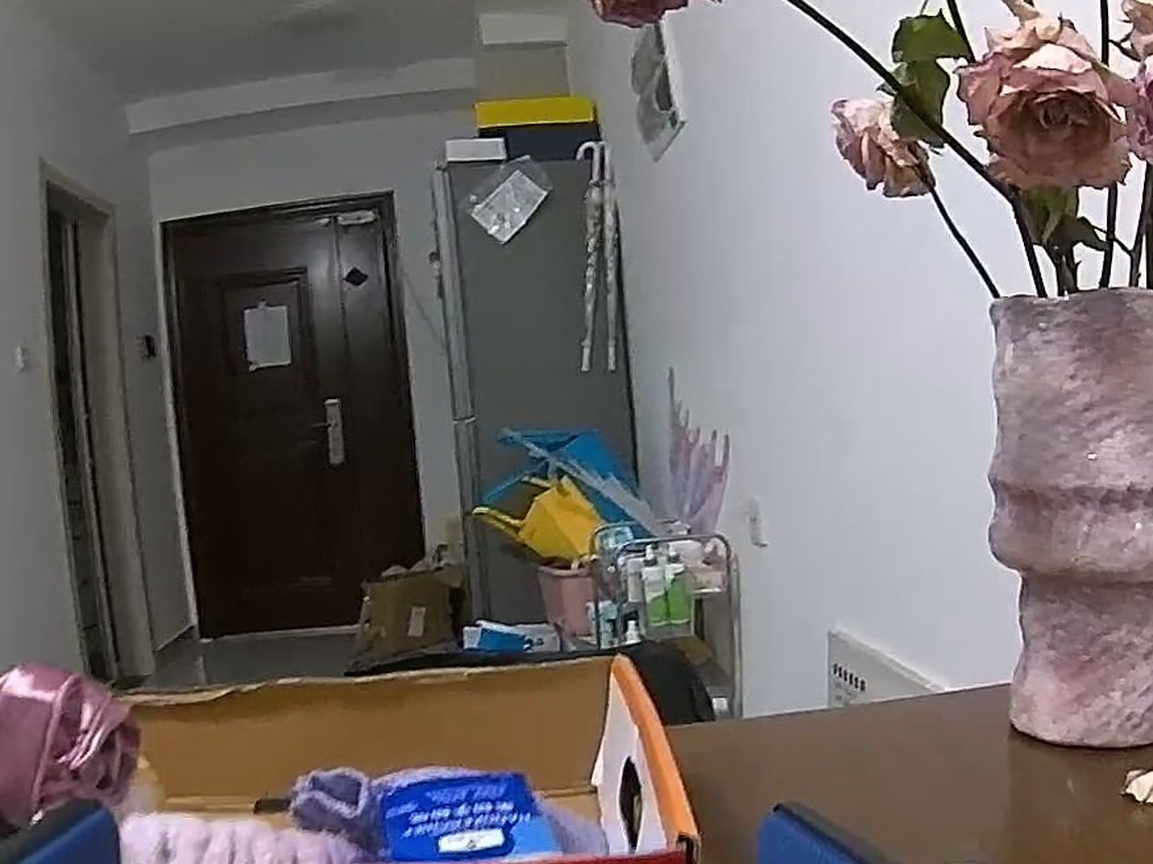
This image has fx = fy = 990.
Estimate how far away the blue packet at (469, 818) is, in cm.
33.2
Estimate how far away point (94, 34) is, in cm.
338.6
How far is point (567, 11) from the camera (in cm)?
322.2
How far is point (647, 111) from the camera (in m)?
2.171
